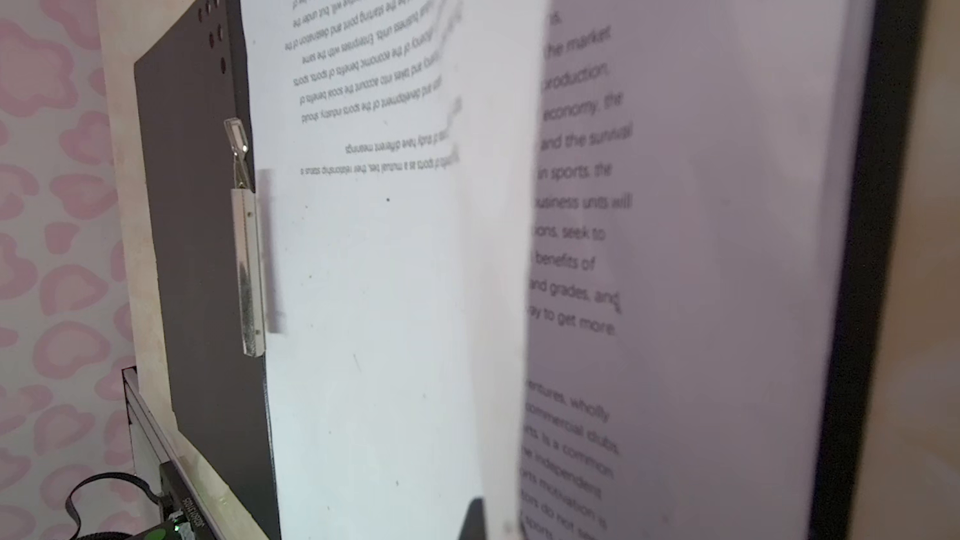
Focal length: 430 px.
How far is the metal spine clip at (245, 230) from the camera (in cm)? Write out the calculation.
Actual size ≈ 11.6 cm
Edge pixels: (236, 117), (256, 356)
Size in pixels = √((256 - 236)² + (356 - 117)²) = 240 px
Distance from the camera = focal length × actual size / size in pixels = 430 × 11.6 / 240 = 20.8 cm
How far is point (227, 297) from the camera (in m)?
0.271
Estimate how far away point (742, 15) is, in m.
0.072
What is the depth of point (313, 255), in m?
0.183
